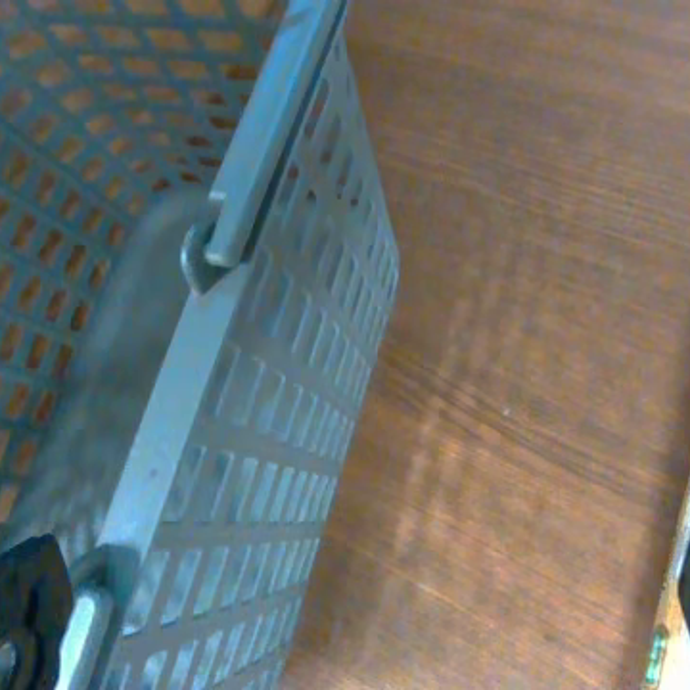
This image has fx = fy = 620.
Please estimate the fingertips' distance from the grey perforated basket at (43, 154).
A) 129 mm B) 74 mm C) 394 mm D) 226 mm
C)
